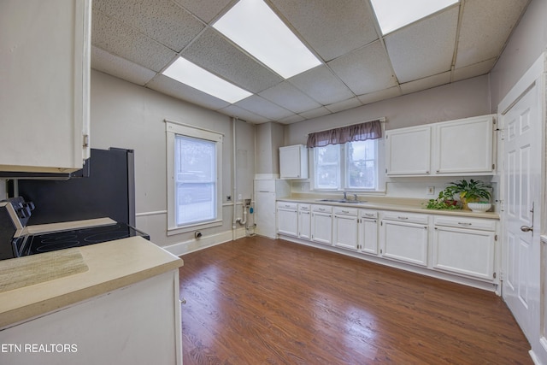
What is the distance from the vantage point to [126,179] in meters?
2.24

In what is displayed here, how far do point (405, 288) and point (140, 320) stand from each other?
2.72 m

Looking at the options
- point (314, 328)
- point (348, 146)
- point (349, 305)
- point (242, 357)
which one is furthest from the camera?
point (348, 146)

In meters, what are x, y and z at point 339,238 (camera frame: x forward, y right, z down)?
(3.51, 1.14, 0.96)

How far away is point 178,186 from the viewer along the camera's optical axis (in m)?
3.50

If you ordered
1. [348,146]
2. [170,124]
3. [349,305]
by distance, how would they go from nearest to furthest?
[349,305] < [170,124] < [348,146]

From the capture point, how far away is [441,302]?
7.07 feet

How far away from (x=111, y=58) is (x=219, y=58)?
4.05ft

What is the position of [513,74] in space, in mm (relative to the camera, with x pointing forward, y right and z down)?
(1930, 2273, -1021)

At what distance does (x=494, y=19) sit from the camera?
1.76 m

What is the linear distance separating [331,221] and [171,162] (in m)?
2.91

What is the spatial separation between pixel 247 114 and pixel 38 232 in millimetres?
3405

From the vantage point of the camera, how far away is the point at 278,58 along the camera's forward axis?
236 centimetres

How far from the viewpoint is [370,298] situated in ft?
7.30

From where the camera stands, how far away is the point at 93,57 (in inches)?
90.2

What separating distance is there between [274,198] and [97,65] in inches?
137

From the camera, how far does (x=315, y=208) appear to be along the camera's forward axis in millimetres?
3844

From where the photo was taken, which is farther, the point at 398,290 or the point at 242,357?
the point at 398,290

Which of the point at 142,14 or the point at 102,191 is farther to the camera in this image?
the point at 102,191

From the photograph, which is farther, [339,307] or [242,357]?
[339,307]

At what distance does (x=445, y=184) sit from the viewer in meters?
2.96

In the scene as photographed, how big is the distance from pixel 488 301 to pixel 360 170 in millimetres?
2360

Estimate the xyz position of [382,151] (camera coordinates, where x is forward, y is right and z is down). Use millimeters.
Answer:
(3600, 1927, -544)
